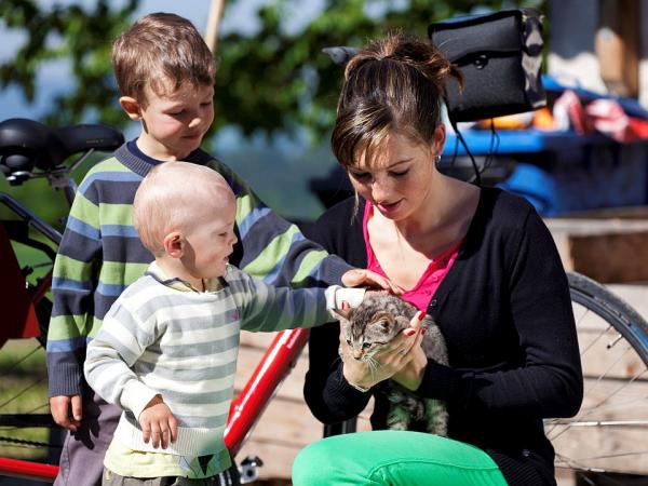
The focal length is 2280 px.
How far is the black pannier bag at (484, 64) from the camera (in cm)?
557.4
